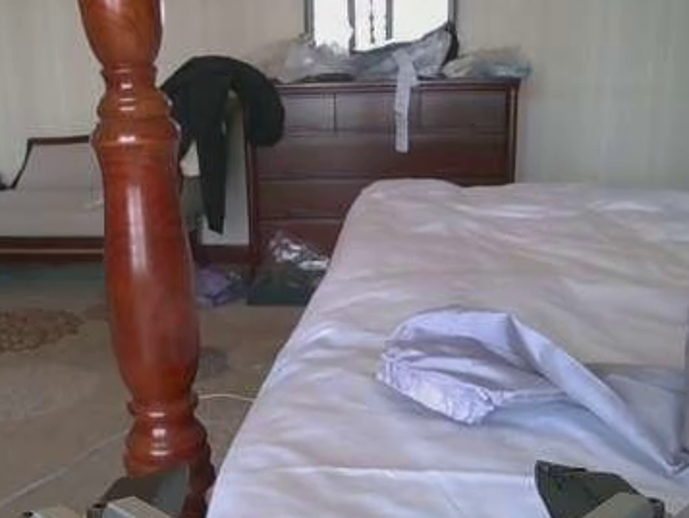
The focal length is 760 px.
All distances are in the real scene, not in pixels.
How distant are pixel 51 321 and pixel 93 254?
411 millimetres

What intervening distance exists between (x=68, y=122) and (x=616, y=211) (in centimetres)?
313.0

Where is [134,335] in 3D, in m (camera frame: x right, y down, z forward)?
(-0.222, 0.081, 0.792)

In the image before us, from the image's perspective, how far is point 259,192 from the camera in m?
3.41

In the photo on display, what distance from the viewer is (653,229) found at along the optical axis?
4.307 ft

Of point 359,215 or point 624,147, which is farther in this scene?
point 624,147

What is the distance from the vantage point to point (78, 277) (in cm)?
364.8

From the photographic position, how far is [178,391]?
2.692 feet

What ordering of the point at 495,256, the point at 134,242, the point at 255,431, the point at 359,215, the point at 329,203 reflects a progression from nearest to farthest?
the point at 255,431 → the point at 134,242 → the point at 495,256 → the point at 359,215 → the point at 329,203

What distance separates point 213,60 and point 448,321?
9.071 ft

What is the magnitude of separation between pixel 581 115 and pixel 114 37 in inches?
130.13

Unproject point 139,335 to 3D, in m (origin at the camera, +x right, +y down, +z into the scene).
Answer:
(-0.216, 0.081, 0.792)

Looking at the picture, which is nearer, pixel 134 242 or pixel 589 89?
pixel 134 242

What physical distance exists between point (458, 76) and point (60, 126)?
203.2 cm

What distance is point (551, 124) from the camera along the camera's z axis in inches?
146.93

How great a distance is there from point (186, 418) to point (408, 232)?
0.59m

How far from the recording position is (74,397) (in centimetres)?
222.0

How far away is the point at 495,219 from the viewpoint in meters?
1.44

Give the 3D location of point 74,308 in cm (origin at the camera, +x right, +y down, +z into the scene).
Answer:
(-113.0, 20.7, 313.8)

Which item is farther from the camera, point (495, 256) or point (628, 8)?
point (628, 8)

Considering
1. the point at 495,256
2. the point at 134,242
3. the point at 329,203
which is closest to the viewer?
the point at 134,242

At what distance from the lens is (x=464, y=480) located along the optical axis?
0.47 m

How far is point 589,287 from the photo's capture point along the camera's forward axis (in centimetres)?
90.2
